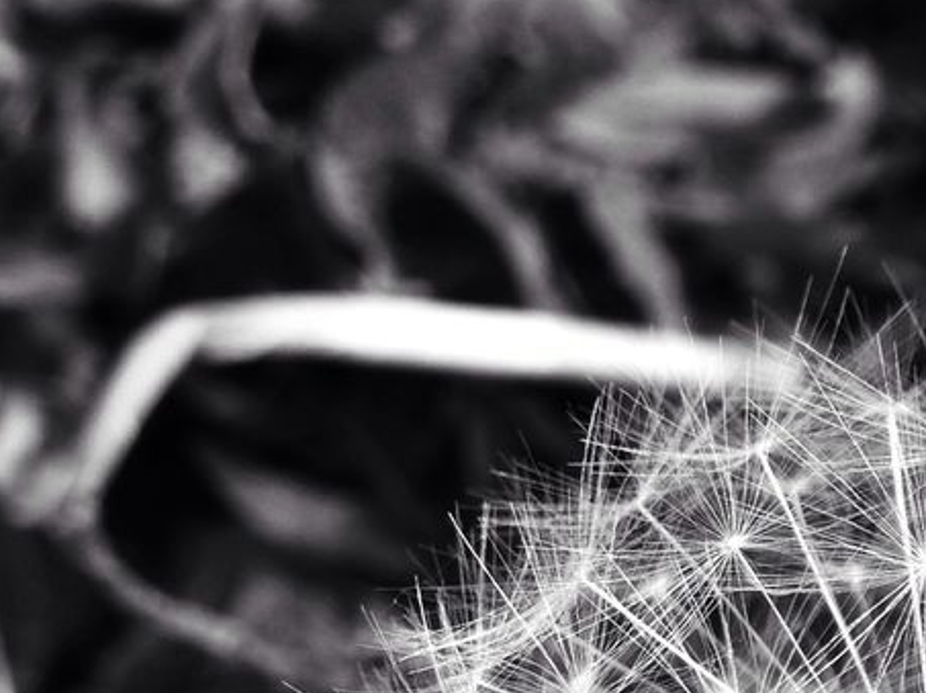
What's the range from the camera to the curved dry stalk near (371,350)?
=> It's 16.4 centimetres away.
